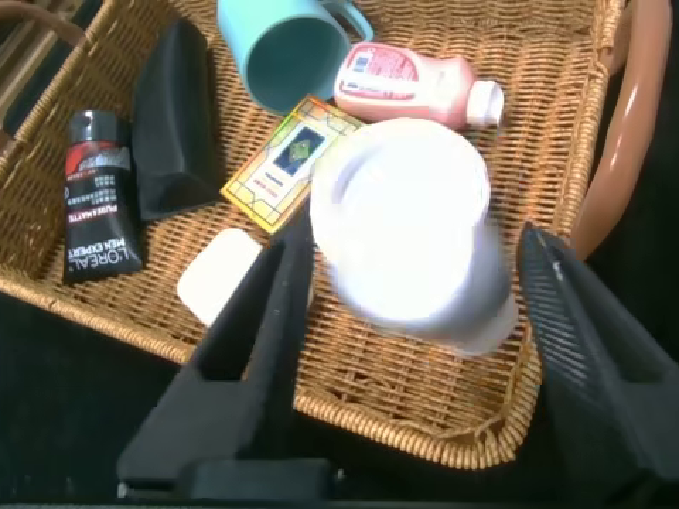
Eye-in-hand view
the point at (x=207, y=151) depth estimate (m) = 0.347
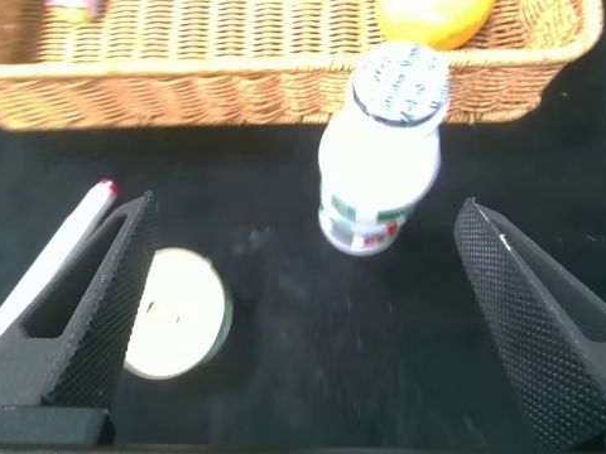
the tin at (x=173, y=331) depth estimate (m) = 0.220
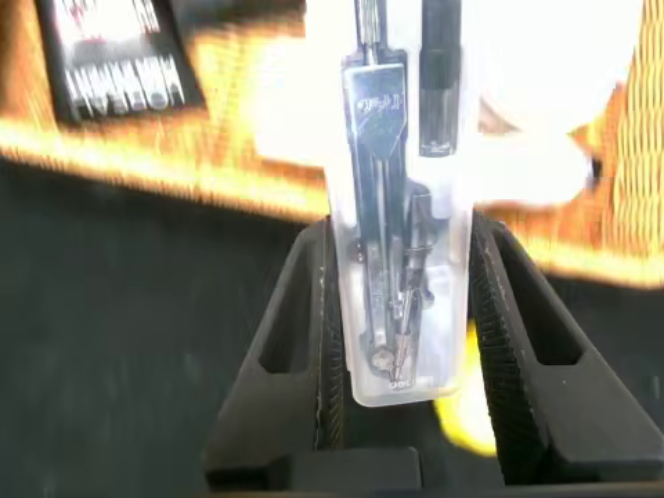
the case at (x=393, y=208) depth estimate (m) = 0.103
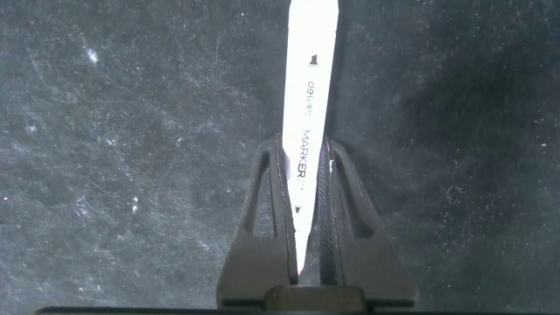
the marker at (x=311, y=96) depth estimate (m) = 0.107
